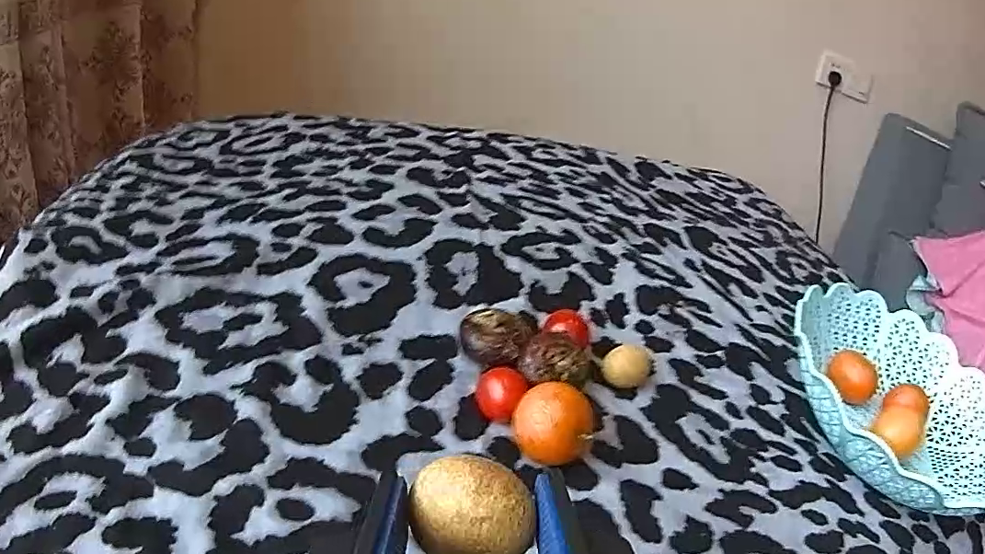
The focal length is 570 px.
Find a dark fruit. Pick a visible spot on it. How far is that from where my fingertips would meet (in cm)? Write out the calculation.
Where the fingertips would meet: at (468, 491), depth ≈ 13.1 cm
Dark fruit: at (494, 335), depth ≈ 31.6 cm
Forward = object depth - fingertip depth = 31.6 - 13.1 = 18.5 cm
Right of the fingertips ≈ 1.4 cm
Down from the fingertips ≈ -3.9 cm
Distance = sqrt(forward^2 + right^2 + down^2) = sqrt(18.5^2 + 1.4^2 + (-3.9)^2) = 19.0 cm
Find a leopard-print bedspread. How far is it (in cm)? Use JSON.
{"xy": [182, 380], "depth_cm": 27.3}
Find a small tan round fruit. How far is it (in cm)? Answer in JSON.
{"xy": [474, 513], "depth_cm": 11.2}
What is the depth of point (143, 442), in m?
0.239
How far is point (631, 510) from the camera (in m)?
0.258
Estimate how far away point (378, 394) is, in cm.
29.3
